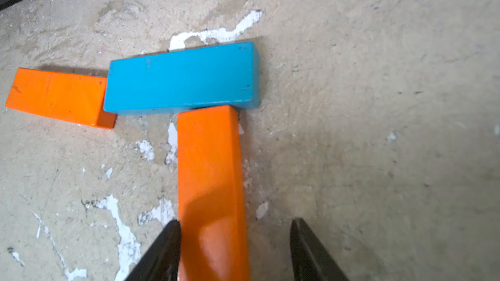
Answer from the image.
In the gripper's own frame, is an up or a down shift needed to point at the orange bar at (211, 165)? up
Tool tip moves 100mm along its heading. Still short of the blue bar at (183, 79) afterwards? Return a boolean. False
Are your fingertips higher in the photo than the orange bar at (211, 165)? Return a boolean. False
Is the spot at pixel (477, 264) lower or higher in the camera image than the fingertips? Lower
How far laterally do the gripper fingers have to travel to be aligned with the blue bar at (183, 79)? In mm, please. left 28
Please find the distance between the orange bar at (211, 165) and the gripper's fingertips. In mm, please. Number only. 29
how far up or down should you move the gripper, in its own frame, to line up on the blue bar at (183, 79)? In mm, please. up 49
